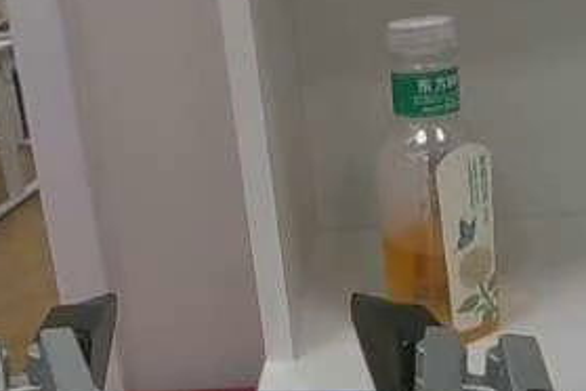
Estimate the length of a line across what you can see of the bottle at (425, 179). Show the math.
Physical size ≈ 6.6 cm
Edge pixels: (378, 182), (489, 176)
Size in the image = √((489 - 378)² + (182 - 176)²) = 111 px
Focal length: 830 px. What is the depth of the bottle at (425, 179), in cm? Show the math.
Depth = focal length × physical size / size in the image = 830 × 6.6 / 111 = 49.4 cm
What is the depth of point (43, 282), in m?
2.795
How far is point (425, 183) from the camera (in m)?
0.495
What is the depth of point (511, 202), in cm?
71.4
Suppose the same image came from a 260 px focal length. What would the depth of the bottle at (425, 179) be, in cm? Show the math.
Depth = focal length × physical size / size in the image = 260 × 6.6 / 111 = 15.5 cm
